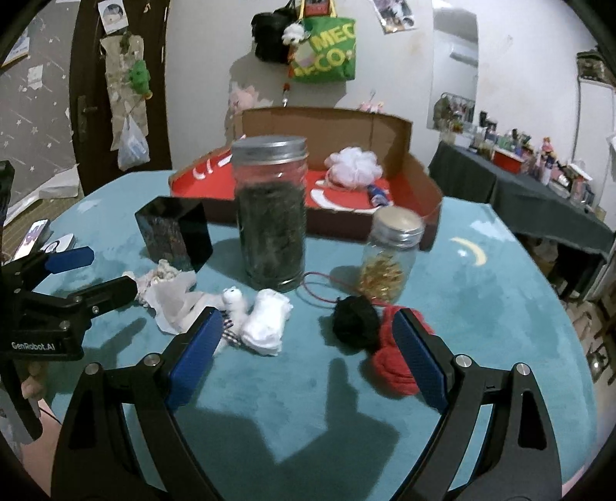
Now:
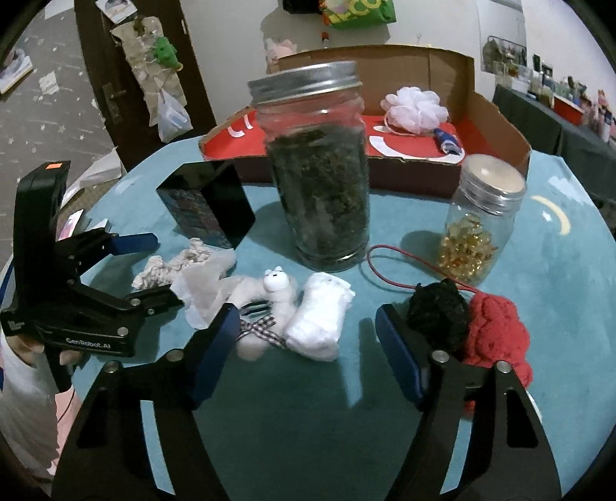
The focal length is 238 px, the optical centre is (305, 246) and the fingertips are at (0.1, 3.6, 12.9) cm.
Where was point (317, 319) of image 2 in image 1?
[266, 320]
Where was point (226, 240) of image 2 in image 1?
[190, 264]
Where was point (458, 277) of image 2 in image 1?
[375, 297]
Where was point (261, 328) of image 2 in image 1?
[223, 329]
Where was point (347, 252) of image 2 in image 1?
[287, 277]
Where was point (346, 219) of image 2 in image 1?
[287, 251]
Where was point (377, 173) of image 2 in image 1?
[313, 219]
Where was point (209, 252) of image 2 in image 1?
[174, 272]
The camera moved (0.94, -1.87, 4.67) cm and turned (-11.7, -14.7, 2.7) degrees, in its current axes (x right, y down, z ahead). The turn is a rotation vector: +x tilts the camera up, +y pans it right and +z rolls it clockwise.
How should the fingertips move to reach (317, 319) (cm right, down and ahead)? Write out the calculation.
Match in image 1: (266, 320)
Lens distortion: small
Corrected for the turn = (266, 320) rotated by (11.7, 14.7, -2.7) degrees = (330, 269)
Parallax in y = 269 - 319 = -50 px
Pixels from centre = 269 - 246 = 23 px
Depth = (focal length × move down - pixels from centre × move ahead) / parallax = (238 × (-1.87) - 23 × 4.67) / (-50) = (-445.06 - 107.41) / (-50) = -552.47 / (-50) = 11.0 cm
Right of the camera = (x - centre x) × depth / focal length = (317 - 305) × 11.0 / 238 = 0.6 cm
Down from the camera = (y - centre y) × depth / focal length = (319 - 246) × 11.0 / 238 = 3.4 cm
Offset = (right, down, depth) - fingertips = (0.6, 3.4, 11.0) - (0.1, 3.6, 12.9) = (0.5, -0.2, -1.9) cm
If I closed now, would that point be between the fingertips? yes
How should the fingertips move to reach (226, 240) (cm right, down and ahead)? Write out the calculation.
Match in image 1: (190, 264)
Lens distortion: too large to triangulate
Depth by eye ≈ 18.3 cm
Right of the camera ≈ -6.3 cm
Down from the camera ≈ -0.5 cm
Offset = (right, down, depth) - fingertips = (-6.3, -0.5, 18.3) - (0.1, 3.6, 12.9) = (-6.4, -4.1, 5.4) cm
If I closed now, would that point be between the fingertips? no
